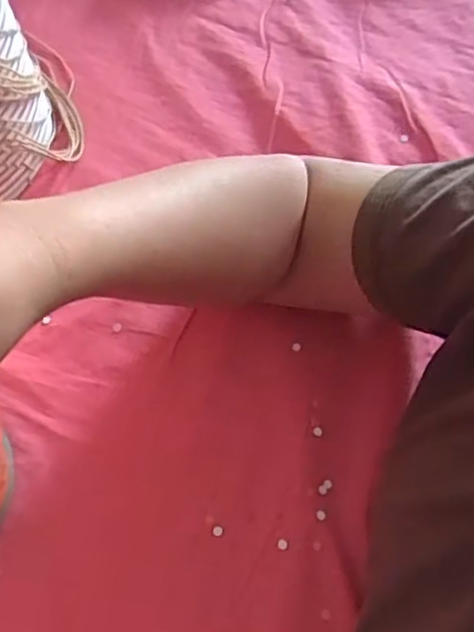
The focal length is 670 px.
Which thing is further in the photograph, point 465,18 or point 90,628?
point 465,18

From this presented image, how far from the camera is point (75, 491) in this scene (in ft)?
1.251

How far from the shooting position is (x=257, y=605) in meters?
0.359

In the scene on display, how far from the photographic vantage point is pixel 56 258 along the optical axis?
0.793ft

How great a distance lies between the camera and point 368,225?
0.342m

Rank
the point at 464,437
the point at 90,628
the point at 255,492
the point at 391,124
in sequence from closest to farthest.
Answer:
the point at 464,437, the point at 90,628, the point at 255,492, the point at 391,124

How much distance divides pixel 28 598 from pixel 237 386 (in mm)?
166

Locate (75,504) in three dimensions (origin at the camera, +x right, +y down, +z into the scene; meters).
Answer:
(-0.092, 0.107, 0.378)

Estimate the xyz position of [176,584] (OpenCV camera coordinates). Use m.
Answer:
(-0.033, 0.145, 0.362)

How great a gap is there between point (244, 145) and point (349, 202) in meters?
0.156

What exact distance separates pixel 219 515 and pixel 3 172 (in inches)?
10.28

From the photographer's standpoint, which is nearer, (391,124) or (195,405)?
(195,405)

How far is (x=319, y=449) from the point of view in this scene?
1.294ft

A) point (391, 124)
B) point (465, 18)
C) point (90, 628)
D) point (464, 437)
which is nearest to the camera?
point (464, 437)

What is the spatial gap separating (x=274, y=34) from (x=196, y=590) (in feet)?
1.373

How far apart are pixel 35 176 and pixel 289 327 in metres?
0.216

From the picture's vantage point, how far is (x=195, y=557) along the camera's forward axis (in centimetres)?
36.8

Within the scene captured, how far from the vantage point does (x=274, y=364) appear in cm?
41.6

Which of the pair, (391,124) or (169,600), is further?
(391,124)

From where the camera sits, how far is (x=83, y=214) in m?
0.267

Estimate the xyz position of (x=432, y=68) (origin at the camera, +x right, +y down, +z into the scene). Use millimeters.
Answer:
(151, -193, 525)

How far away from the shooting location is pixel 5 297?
0.220m

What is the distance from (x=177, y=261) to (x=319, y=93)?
253mm
